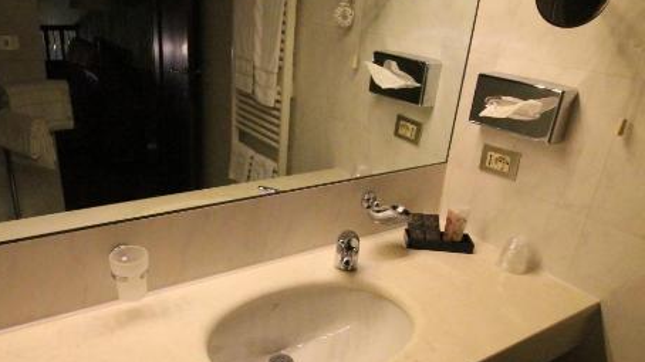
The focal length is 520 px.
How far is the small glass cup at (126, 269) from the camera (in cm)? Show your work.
Opposite edges: (127, 244), (127, 301)
Physical span ≈ 12.0 cm
Span in pixels = 301 - 244 = 57 px
Distance = focal length · physical span / span in pixels = 520 · 12.0 / 57 = 109.5 cm
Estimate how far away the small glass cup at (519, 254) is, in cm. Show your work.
Opposite edges: (517, 236), (517, 275)
Physical span ≈ 10.3 cm
Span in pixels = 275 - 236 = 39 px
Distance = focal length · physical span / span in pixels = 520 · 10.3 / 39 = 137.3 cm
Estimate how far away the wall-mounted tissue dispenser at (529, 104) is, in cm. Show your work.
Opposite edges: (472, 96), (570, 117)
Physical span ≈ 24.5 cm
Span in pixels = √((570 - 472)² + (117 - 96)²) = 100 px
Distance = focal length · physical span / span in pixels = 520 · 24.5 / 100 = 127.4 cm
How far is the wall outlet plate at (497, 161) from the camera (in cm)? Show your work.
Opposite edges: (480, 157), (519, 167)
Physical span ≈ 11.0 cm
Span in pixels = √((519 - 480)² + (167 - 157)²) = 40 px
Distance = focal length · physical span / span in pixels = 520 · 11.0 / 40 = 143.0 cm
